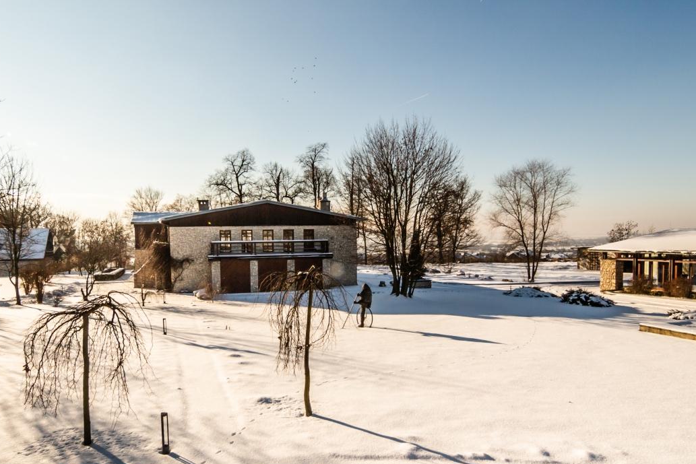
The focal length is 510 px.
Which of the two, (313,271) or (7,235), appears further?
(7,235)

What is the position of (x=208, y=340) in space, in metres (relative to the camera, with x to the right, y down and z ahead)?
(-4.93, 3.78, 16.87)

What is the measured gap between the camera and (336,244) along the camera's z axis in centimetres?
3486

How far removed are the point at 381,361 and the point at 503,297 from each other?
57.5 feet

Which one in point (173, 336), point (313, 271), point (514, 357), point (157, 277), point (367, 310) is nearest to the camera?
point (313, 271)

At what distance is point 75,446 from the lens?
299 inches

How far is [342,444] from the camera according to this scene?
8008 mm

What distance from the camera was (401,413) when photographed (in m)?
9.49

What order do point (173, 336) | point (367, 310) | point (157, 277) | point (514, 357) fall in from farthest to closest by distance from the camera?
point (157, 277) → point (367, 310) → point (173, 336) → point (514, 357)

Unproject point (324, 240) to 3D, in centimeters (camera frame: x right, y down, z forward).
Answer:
(-201, 76, 3464)

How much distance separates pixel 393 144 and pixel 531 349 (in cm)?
2005

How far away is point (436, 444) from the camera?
8.09 meters

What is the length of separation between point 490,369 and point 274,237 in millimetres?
22750

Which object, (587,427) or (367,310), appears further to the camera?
(367,310)

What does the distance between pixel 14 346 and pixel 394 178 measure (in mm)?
23391

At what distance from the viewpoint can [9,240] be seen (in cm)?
3008

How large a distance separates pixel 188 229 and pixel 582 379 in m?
26.5

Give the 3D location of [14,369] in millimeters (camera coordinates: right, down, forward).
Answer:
(-8642, 3559, 12113)

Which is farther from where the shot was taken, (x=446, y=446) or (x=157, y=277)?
(x=157, y=277)

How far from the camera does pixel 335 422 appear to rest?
8.97m

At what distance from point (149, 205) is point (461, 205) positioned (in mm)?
39928

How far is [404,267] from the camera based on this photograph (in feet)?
100

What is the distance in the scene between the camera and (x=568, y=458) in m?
7.64
